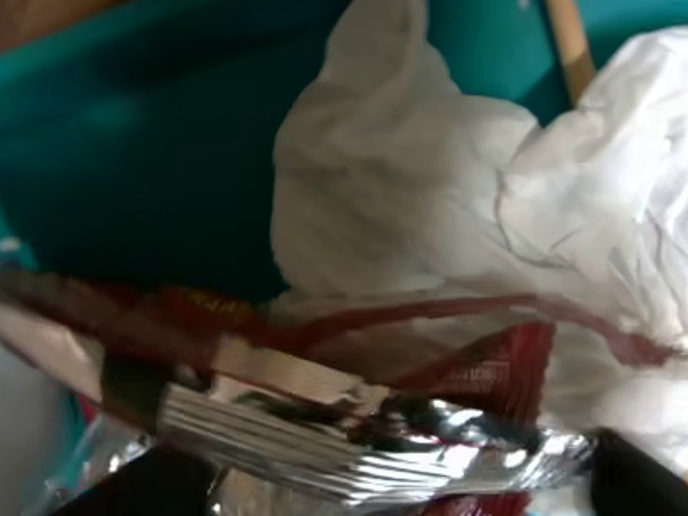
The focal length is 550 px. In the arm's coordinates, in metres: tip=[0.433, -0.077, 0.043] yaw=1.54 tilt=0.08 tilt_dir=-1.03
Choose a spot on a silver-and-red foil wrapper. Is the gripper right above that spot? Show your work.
Silver-and-red foil wrapper: pixel (333, 438)
Spot straight below the gripper: (398, 447)
Error right in the image ≈ -0.008 m
Error up in the image ≈ 0.014 m
Image right, in the arm's axes = (cos(yaw), sin(yaw)) = (cos(1.54), sin(1.54)) = (0.031, 1.000)
Image up, in the arm's axes = (-sin(yaw), cos(yaw)) = (-1.000, 0.031)
Move = error right × image right + error up × image up = -0.008 × (0.031, 1.000) + 0.014 × (-1.000, 0.031) = (-0.014, -0.008) m
Goal = tip + move = (0.433, -0.077) + (-0.014, -0.008) = (0.419, -0.085) m
Distance to move = √((-0.014)² + (-0.008)²) = 0.016 m
Lined up (within 0.02 m)? 0.016 < 0.02, so yes
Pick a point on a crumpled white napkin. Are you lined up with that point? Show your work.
Crumpled white napkin: pixel (673, 201)
Spot straight below the gripper: (398, 447)
Error right in the image ≈ 0.043 m
Error up in the image ≈ 0.040 m
Image right, in the arm's axes = (cos(yaw), sin(yaw)) = (cos(1.54), sin(1.54)) = (0.031, 1.000)
Image up, in the arm's axes = (-sin(yaw), cos(yaw)) = (-1.000, 0.031)
Move = error right × image right + error up × image up = 0.043 × (0.031, 1.000) + 0.040 × (-1.000, 0.031) = (-0.039, 0.044) m
Goal = tip + move = (0.433, -0.077) + (-0.039, 0.044) = (0.394, -0.033) m
Distance to move = √((-0.039)² + 0.044²) = 0.059 m
Lined up (within 0.02 m)? 0.059 ≥ 0.02, so no
